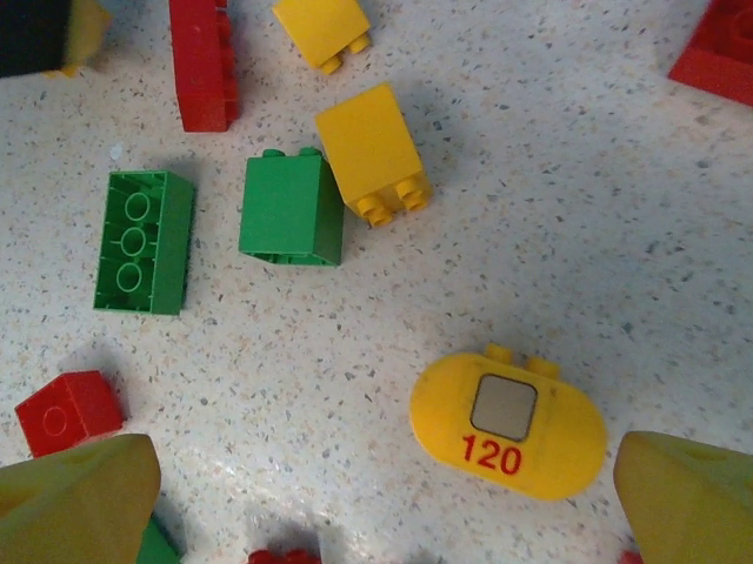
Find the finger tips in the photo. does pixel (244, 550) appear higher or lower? Lower
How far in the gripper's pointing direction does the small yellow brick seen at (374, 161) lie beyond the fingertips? About 10.4 centimetres
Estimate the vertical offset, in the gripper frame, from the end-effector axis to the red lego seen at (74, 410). 6.4 centimetres down
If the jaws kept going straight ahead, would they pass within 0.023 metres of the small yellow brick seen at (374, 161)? No
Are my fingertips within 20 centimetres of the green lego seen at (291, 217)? Yes
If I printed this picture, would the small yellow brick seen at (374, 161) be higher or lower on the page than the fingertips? Higher
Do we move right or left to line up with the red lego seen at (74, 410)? Left
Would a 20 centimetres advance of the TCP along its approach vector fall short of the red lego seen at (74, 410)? No
